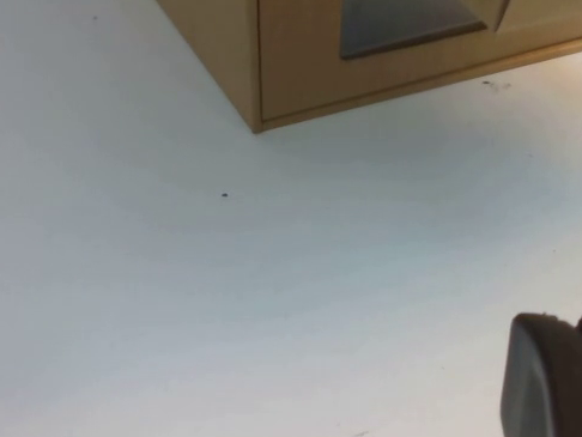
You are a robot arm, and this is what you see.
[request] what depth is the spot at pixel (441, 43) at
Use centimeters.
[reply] Its depth is about 41.5 centimeters.
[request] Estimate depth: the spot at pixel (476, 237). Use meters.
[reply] I'd estimate 0.334 meters.
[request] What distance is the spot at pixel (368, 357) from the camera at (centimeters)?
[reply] Somewhere near 28.4 centimeters.
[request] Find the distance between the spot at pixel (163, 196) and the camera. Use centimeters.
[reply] The depth is 36.2 centimeters.
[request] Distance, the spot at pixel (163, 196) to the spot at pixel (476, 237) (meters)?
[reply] They're about 0.152 meters apart.
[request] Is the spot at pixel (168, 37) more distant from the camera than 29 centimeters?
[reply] yes
